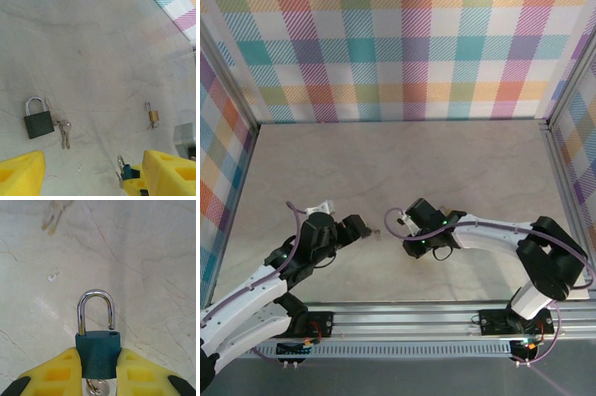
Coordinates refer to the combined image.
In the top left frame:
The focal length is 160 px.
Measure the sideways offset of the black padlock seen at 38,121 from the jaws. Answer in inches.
left by 2.6
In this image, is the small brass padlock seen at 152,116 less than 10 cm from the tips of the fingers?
no
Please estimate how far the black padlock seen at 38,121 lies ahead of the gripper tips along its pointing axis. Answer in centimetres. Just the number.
9.6
